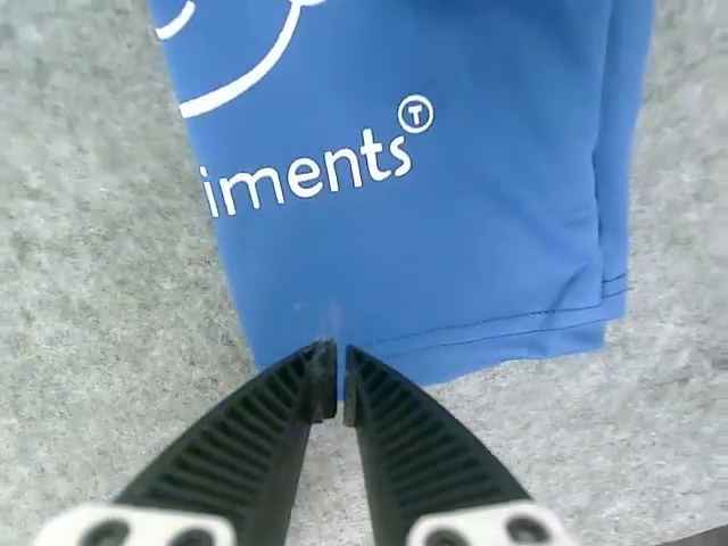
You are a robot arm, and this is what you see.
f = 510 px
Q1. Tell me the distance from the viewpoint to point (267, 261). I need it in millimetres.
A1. 189

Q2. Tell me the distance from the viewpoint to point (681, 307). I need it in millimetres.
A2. 224

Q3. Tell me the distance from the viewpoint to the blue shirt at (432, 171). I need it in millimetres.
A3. 182

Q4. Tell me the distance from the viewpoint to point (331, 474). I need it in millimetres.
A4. 255

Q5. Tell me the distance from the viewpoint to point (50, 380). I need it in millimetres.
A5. 235

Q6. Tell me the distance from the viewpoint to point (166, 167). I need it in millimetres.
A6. 199

